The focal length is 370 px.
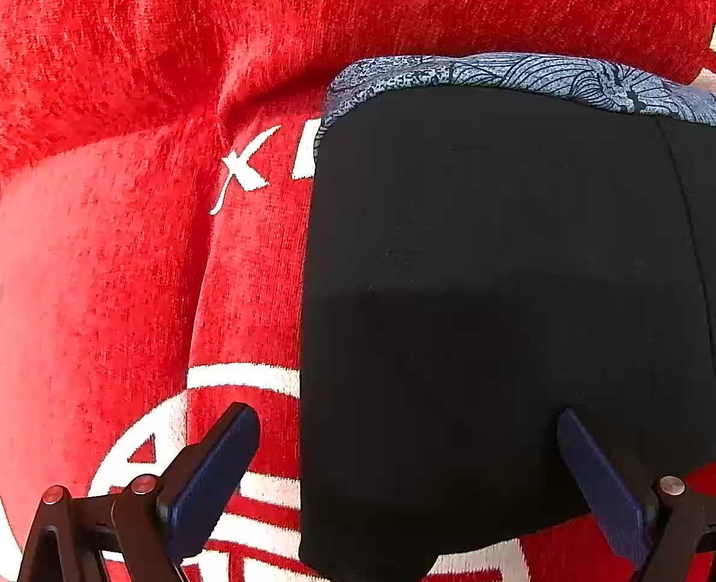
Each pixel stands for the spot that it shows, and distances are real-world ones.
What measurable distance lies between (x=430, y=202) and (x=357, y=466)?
8.9cm

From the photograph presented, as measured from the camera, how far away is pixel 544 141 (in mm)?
120

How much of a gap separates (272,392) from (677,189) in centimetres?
21.6

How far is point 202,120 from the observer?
25.1 cm

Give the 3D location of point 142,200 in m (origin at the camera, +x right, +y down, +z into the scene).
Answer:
(-0.159, -0.065, 0.233)

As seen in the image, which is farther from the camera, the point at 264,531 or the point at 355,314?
the point at 264,531

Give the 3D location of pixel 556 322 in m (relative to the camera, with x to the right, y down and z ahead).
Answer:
(0.063, 0.010, 0.106)

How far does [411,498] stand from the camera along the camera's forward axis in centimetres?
10.1

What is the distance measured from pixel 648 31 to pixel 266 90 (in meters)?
0.254

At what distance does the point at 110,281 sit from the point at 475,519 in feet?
0.824

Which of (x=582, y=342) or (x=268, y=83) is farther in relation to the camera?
(x=268, y=83)

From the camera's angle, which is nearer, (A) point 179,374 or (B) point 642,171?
(B) point 642,171

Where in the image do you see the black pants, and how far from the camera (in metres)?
(525,311), 0.108 metres

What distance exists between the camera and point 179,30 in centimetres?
17.4

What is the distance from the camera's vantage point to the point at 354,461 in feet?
0.348

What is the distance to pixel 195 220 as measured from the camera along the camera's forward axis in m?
0.238

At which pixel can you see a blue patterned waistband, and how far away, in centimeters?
[525, 75], 12.5 centimeters

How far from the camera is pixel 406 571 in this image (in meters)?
0.098

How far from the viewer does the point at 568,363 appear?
4.05 inches
